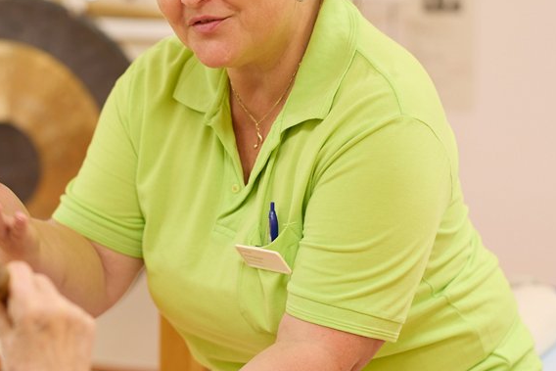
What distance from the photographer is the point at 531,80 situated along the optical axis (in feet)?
10.9

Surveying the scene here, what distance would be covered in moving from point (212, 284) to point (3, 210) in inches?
10.3

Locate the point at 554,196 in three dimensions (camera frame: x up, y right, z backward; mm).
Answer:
(-27, 705, -3356)

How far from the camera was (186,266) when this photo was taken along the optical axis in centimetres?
154

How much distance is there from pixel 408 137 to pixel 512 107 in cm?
201

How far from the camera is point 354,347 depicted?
4.48 ft

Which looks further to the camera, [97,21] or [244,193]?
[97,21]

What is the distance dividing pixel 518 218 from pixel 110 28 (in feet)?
3.90

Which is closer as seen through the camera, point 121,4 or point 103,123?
point 103,123

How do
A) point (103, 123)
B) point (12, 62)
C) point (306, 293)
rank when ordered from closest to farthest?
point (306, 293) → point (103, 123) → point (12, 62)

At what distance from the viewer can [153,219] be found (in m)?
1.60

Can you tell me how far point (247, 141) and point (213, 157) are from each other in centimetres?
5

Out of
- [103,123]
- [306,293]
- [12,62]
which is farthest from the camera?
[12,62]

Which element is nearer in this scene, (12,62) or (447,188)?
(447,188)

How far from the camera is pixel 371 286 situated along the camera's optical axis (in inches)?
53.4

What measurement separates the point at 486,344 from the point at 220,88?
45cm

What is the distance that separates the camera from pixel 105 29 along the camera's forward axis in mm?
3377

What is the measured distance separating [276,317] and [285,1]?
367 millimetres

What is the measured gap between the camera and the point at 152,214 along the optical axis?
5.26 feet

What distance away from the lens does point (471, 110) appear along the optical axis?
3386 mm

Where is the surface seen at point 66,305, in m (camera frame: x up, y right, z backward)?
(-0.10, -0.17, -1.00)

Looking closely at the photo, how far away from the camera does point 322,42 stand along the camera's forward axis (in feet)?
4.91

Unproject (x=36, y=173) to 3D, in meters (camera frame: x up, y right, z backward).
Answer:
(0.03, -0.63, -3.27)
